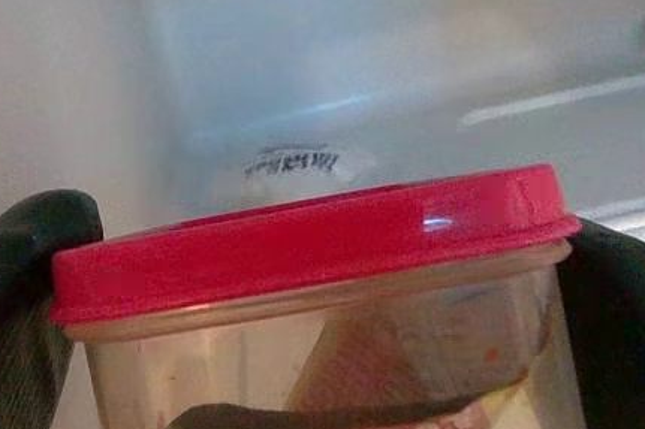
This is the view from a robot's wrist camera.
What is the longest measurement of the red lid at pixel column 316, row 242? 5.9 cm
What's the depth to the red lid at pixel column 316, row 242? 6.2 cm
